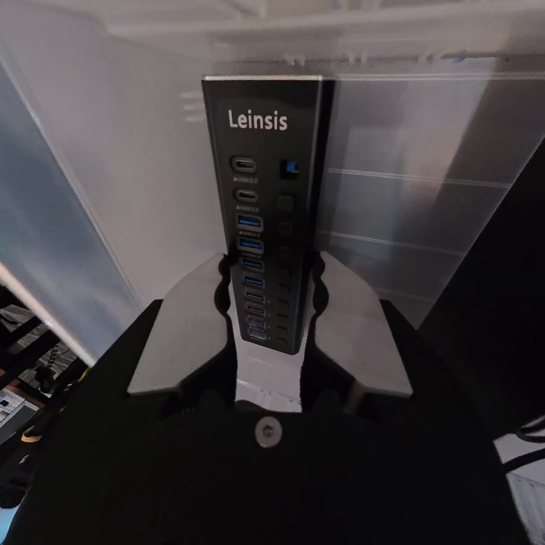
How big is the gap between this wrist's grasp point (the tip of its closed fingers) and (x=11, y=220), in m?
0.224

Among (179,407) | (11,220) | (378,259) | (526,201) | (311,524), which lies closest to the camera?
(311,524)

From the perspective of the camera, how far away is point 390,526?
38 millimetres

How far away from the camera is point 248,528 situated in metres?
0.037

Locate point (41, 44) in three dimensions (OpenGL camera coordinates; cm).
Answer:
(-12.1, 11.9, -12.0)

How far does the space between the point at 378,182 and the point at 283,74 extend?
0.062 m

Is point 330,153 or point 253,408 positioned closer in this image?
point 330,153

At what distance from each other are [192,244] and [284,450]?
15.6cm

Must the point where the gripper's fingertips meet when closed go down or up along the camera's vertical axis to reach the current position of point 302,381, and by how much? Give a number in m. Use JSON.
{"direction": "down", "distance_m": 0.116}

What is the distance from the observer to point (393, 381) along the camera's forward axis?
6.3 centimetres

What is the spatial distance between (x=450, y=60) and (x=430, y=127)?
0.065 feet

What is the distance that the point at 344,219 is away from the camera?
0.413 feet

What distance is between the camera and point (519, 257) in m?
0.103

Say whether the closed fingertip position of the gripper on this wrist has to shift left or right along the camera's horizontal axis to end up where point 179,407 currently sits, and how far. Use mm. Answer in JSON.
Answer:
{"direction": "left", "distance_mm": 24}

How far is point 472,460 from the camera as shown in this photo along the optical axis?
4.8 centimetres

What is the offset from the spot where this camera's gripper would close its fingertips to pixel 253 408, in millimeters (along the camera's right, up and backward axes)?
(-12, -107, -20)

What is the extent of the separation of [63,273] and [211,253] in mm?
228

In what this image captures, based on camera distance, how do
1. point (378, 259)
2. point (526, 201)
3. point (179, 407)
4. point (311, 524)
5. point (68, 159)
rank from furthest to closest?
point (68, 159)
point (378, 259)
point (526, 201)
point (179, 407)
point (311, 524)

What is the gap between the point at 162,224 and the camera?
0.574ft

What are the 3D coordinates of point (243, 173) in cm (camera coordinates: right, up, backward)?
(-1.3, 4.5, -10.4)

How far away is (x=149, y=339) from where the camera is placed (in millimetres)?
75

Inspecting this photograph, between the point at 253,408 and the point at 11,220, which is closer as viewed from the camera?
the point at 253,408

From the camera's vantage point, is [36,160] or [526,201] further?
[36,160]

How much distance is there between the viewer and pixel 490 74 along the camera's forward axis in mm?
78

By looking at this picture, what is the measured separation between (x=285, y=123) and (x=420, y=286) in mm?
116

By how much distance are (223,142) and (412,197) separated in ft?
0.297

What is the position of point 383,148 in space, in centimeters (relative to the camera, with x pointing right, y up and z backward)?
(4.9, 5.5, -10.1)
